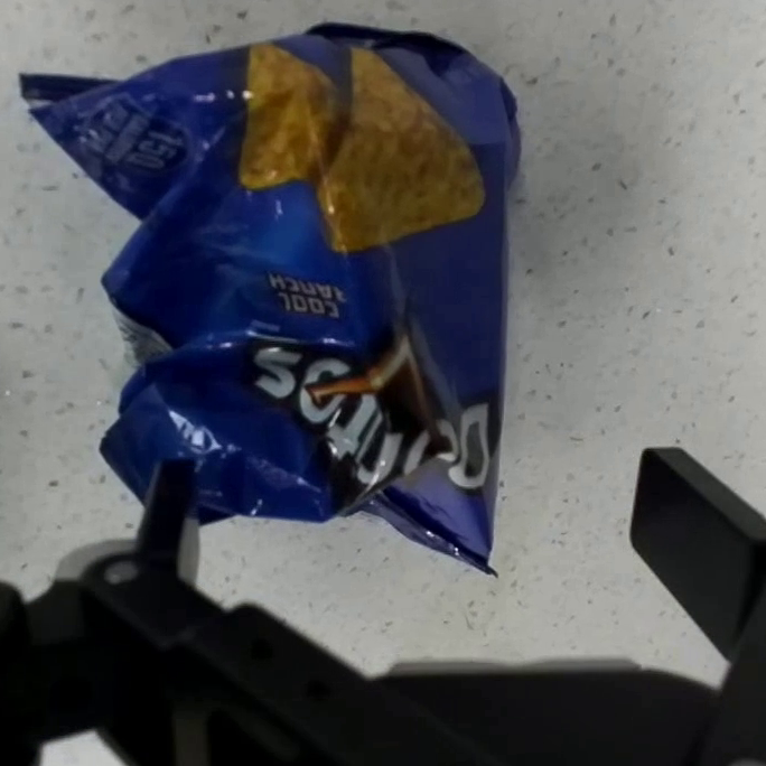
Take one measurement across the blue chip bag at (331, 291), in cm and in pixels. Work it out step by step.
Physical span ≈ 8.1 cm
Edge pixels: (104, 276), (506, 303)
Span in pixels = sqrt((506 - 104)^2 + (303 - 276)^2) = 403 px
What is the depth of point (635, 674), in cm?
9.8
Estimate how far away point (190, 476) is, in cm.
14.7
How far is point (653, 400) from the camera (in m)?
0.265
